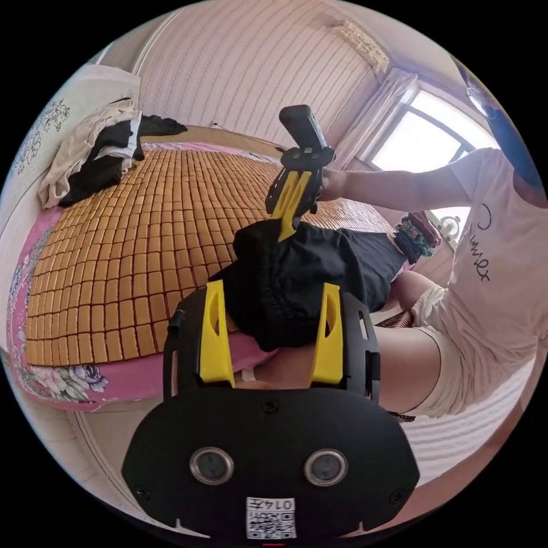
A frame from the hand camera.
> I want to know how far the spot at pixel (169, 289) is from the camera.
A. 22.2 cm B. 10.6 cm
A.
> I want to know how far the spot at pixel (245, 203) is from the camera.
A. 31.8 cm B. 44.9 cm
B.
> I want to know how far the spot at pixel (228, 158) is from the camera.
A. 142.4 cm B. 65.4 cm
B.
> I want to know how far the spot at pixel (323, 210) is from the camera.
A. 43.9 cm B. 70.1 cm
B.
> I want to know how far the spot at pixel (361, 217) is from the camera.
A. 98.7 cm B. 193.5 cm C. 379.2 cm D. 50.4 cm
A.
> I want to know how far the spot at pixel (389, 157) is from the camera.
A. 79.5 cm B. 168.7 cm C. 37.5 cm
B.
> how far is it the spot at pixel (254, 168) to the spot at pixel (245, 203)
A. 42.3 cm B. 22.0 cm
A.
